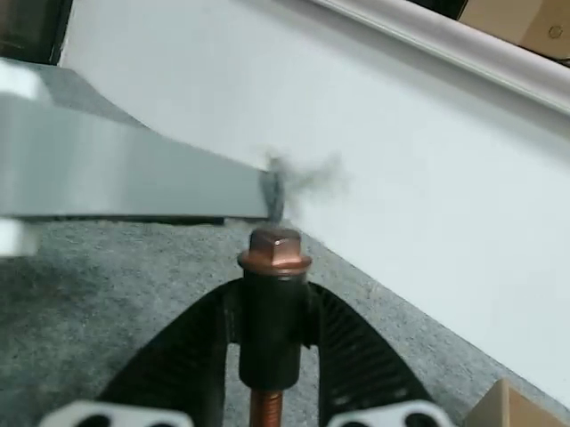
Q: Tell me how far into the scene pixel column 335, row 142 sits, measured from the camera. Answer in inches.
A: About 17.8 inches.
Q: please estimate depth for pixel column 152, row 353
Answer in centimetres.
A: About 8.9 centimetres.
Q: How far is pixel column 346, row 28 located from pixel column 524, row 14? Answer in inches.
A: About 6.6 inches.
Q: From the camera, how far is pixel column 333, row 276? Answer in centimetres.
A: About 41.5 centimetres.
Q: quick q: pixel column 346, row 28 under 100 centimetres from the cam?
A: Yep.
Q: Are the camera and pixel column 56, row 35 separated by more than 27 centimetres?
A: Yep.
